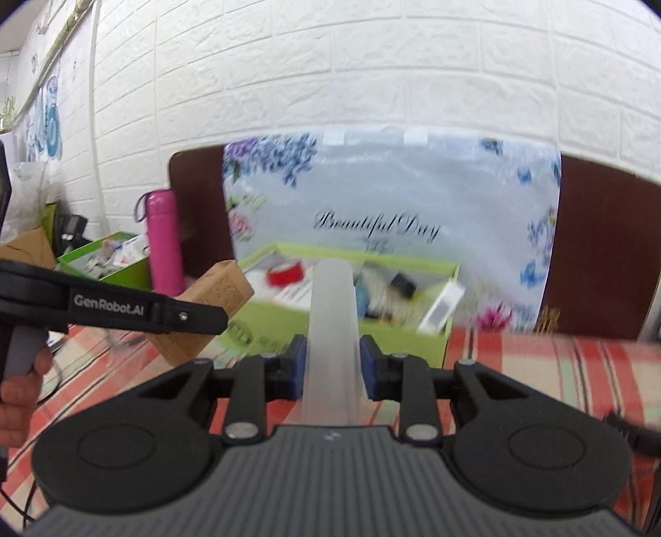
What's the distance from my viewpoint to the frosted tube at (x=333, y=331)?
Options: 8.6cm | 14.8cm

14.8cm

What's the distance from my viewpoint to the surface at (x=394, y=242)?
Options: 83.0cm | 39.9cm

39.9cm

Please give distance of the surface at (x=375, y=16) from the frosted tube at (x=333, y=331).
Options: 127.3cm | 226.5cm | 71.6cm | 40.2cm

40.2cm

Estimate how far from the lens the surface at (x=327, y=101) is.
Options: 157.1cm | 77.4cm | 38.1cm

38.1cm

I want to know how far the surface at (x=142, y=359) is from the camera.
Options: 95.3cm | 57.4cm | 158.1cm | 34.6cm

34.6cm

